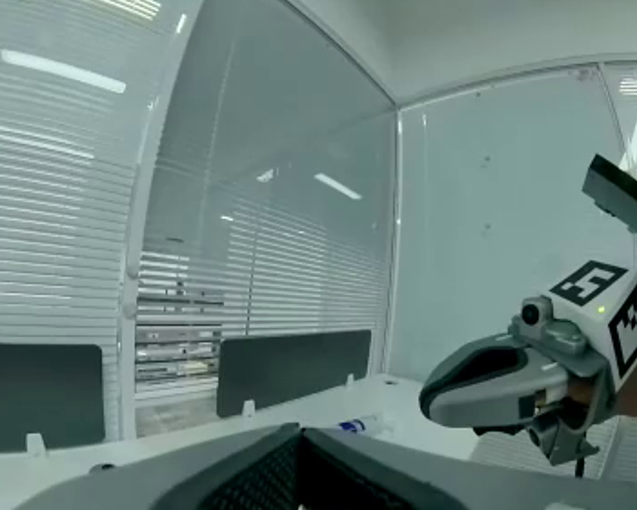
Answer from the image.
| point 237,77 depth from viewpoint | 84.6 centimetres |
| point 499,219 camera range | 118.2 centimetres |
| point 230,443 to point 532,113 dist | 170.6 centimetres |
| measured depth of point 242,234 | 82.7 centimetres |
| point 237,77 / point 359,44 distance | 98.4 centimetres |
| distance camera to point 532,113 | 113.5 centimetres |
